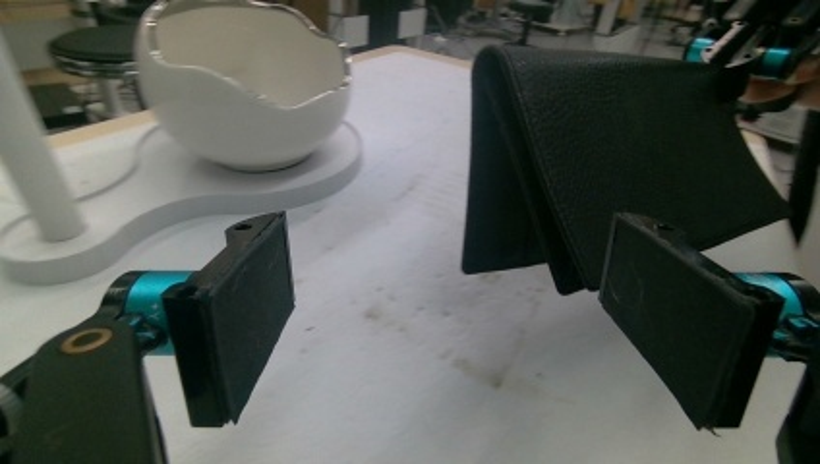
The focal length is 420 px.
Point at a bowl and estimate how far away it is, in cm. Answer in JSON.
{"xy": [242, 70], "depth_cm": 33.1}
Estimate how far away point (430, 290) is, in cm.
23.7
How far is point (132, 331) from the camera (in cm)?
6.5
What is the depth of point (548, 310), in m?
0.23
